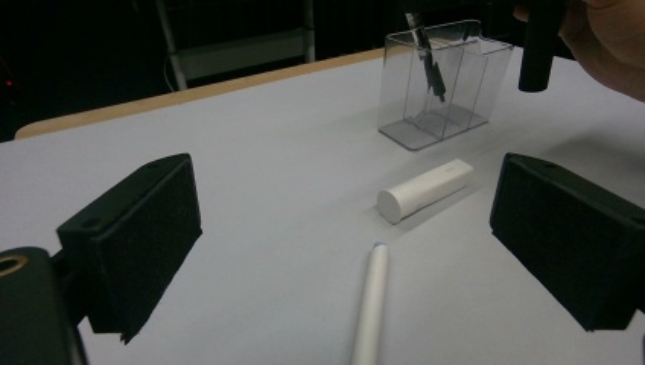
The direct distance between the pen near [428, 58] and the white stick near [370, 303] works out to 21.2 cm.
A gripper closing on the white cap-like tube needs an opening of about 2.5 cm.
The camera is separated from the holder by 31.3 cm.
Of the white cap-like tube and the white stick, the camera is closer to the white stick.
